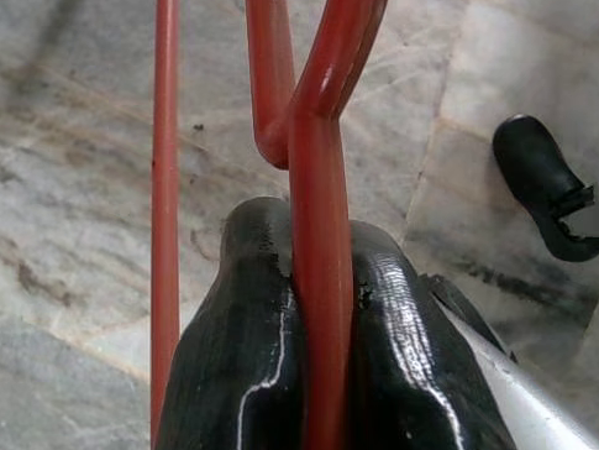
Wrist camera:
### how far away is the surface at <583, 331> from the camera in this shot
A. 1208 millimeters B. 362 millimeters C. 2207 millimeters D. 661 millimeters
D

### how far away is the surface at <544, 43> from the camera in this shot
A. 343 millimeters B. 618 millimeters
B

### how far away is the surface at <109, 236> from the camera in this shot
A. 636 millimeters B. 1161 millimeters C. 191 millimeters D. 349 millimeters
A

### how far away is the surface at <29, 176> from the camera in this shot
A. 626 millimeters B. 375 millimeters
A

